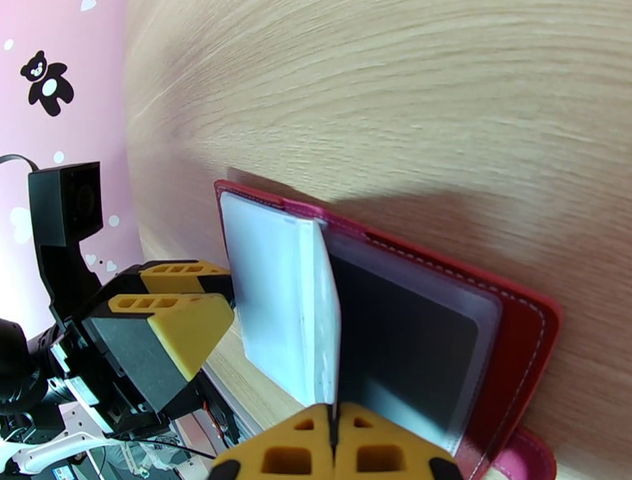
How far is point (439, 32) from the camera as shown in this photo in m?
0.07

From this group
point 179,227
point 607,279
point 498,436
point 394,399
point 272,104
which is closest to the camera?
point 607,279

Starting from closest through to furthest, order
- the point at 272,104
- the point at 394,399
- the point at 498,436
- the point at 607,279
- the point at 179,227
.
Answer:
the point at 607,279, the point at 498,436, the point at 394,399, the point at 272,104, the point at 179,227

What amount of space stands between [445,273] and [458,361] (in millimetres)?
23

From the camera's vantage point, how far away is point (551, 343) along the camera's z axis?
5.8 cm

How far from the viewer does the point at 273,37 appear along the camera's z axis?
11.5 cm

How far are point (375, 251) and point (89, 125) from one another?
25.05 inches

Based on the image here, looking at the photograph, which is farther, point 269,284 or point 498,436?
point 269,284

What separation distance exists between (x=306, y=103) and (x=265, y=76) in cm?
2.9

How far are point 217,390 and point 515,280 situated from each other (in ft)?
1.20

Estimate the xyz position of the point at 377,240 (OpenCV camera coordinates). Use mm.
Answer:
(17, 0, 98)

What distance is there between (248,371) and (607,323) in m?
0.23

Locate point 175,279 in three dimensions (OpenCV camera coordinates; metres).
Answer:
(-0.080, 0.022, 0.184)

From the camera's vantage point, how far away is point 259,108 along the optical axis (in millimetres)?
134

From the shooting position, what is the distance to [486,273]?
7.3 cm

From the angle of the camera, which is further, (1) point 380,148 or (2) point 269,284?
(2) point 269,284

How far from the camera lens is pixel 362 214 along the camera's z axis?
0.10 m

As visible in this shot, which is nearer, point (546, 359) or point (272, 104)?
point (546, 359)

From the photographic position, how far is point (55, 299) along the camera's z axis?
0.491ft

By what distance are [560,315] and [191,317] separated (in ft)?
0.46

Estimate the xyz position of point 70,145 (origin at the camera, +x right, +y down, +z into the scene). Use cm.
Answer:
(-45.5, -17.6, 48.7)

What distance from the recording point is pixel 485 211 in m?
0.07

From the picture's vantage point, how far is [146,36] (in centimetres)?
28.4
